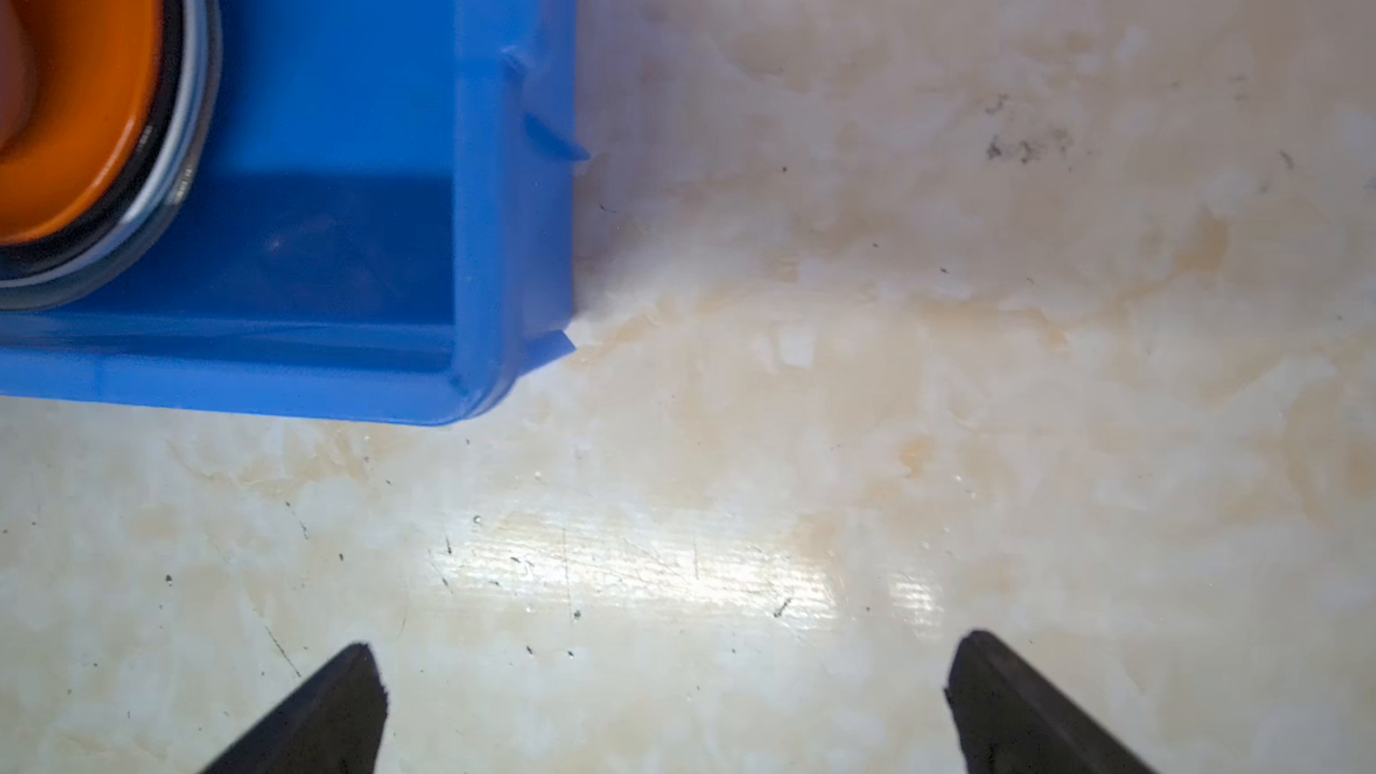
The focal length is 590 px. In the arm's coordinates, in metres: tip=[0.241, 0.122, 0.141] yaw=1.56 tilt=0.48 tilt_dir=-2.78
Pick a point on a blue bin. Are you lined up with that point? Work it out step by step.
Blue bin: pixel (354, 280)
Going straight down, the gripper lands at: (725, 467)
Error right in the picture ≈ -0.151 m
Error up in the picture ≈ 0.067 m
Picture right, in the arm's axes = (cos(yaw), sin(yaw)) = (cos(1.56), sin(1.56)) = (0.011, 1.000)
Picture up, in the arm's axes = (-sin(yaw), cos(yaw)) = (-1.000, 0.011)
Move = error right × picture right + error up × picture up = -0.151 × (0.011, 1.000) + 0.067 × (-1.000, 0.011) = (-0.069, -0.150) m
Target = tip + move = (0.241, 0.122) + (-0.069, -0.150) = (0.172, -0.028) m
Distance to move = √((-0.069)² + (-0.150)²) = 0.165 m
Lined up (within 0.02 m)? 0.165 ≥ 0.02, so no
